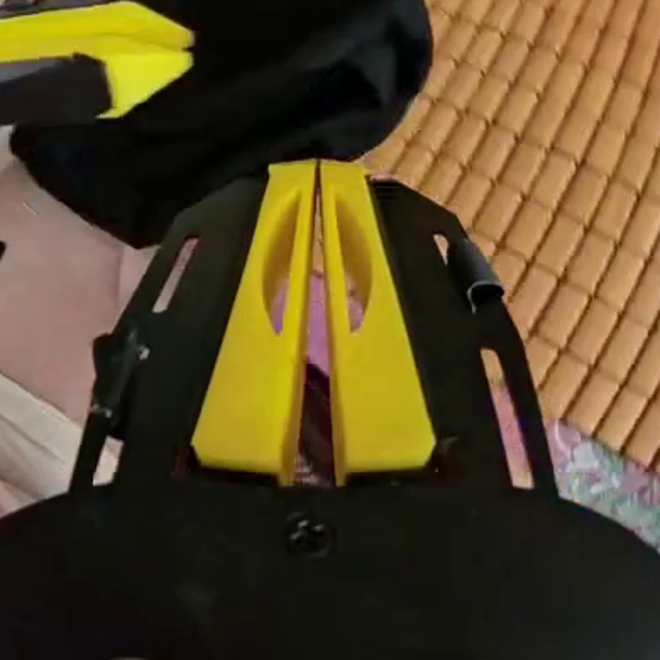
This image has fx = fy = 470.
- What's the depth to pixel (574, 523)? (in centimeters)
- about 5.5 centimeters
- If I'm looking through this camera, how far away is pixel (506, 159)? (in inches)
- about 11.3 inches
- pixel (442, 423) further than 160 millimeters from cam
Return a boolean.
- false
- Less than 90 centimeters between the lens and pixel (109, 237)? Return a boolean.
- true
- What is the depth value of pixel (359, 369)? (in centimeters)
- about 7.6 centimeters
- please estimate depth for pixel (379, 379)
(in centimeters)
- about 7.5 centimeters
